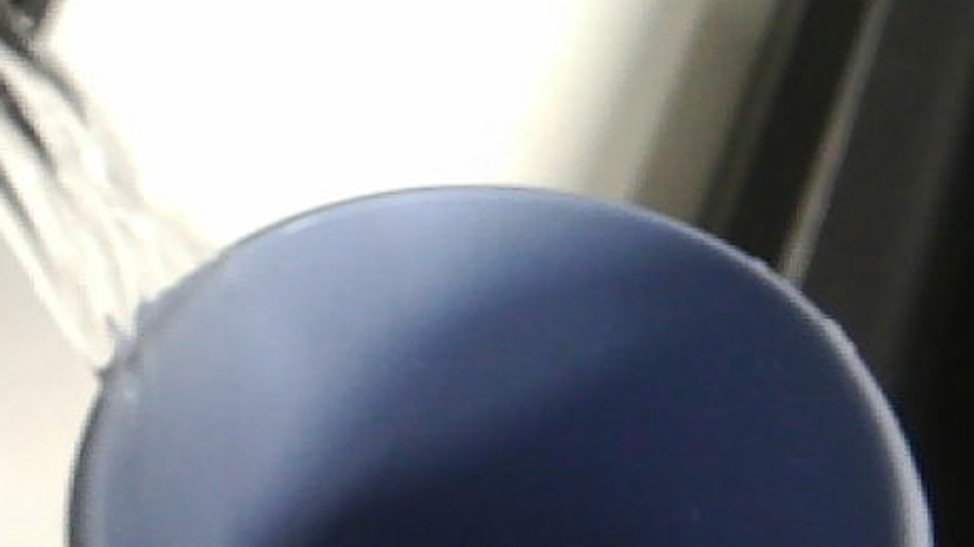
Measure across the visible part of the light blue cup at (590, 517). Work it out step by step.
True span ≈ 7.0 cm
Edges: (70, 517), (926, 517)
Span in pixels = 926 - 70 = 856 px
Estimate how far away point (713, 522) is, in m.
0.112
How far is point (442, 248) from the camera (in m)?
0.112
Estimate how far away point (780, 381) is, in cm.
10.1
